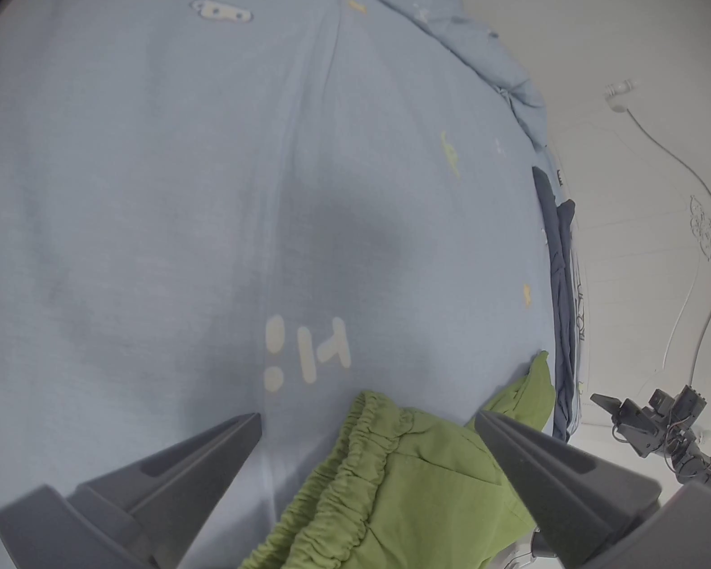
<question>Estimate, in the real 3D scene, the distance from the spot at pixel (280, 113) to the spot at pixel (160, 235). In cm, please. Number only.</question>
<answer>9.3</answer>
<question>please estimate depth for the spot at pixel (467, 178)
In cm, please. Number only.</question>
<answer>22.3</answer>
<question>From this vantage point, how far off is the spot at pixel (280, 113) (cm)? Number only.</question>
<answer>11.6</answer>
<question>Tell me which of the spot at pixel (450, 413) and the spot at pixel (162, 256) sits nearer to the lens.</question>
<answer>spot at pixel (162, 256)</answer>
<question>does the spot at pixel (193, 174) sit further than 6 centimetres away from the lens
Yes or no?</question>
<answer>yes</answer>
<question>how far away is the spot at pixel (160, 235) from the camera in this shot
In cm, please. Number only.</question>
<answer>7.9</answer>
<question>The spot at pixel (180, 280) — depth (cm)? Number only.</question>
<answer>8.1</answer>
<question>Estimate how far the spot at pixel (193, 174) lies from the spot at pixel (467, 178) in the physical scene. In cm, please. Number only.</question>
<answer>24.2</answer>
